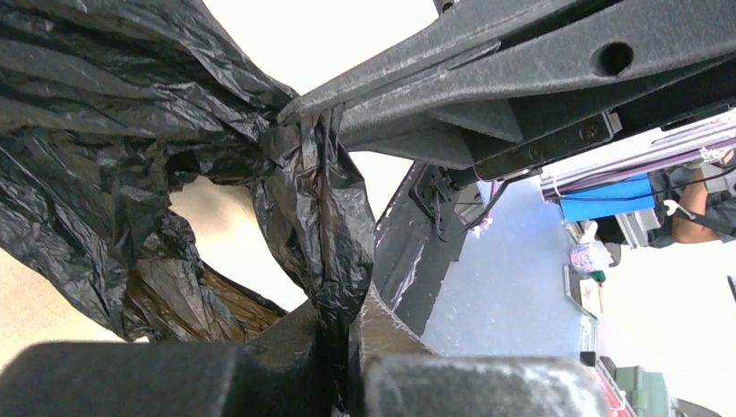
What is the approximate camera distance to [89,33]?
0.107 metres

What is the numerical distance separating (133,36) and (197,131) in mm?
29

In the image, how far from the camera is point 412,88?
0.312 ft

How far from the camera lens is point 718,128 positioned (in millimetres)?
612

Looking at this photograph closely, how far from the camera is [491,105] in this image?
0.401 ft

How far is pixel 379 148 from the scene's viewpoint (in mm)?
122

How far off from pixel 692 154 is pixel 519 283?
0.368m

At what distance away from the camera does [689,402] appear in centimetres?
203.5

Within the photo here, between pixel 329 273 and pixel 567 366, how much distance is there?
63 millimetres

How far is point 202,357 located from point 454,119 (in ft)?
0.312

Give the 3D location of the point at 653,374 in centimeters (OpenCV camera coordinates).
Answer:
(149.7, 87.3, 199.6)

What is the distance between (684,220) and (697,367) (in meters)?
1.502

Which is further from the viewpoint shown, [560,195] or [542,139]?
[560,195]

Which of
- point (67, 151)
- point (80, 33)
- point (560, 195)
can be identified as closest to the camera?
point (80, 33)

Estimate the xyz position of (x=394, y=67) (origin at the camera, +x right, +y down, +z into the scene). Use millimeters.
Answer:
(6, -34, 95)

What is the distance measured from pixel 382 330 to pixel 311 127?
0.051m

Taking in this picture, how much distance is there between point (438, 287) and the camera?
1.493ft

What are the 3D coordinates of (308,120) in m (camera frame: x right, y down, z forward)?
(-0.014, -0.021, 0.095)

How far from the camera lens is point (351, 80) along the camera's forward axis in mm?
95

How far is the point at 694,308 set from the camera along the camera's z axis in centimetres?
246.0

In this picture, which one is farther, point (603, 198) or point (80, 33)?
point (603, 198)

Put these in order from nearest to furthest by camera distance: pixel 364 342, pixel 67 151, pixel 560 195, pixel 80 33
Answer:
pixel 364 342
pixel 80 33
pixel 67 151
pixel 560 195

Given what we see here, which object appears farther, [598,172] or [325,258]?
[598,172]
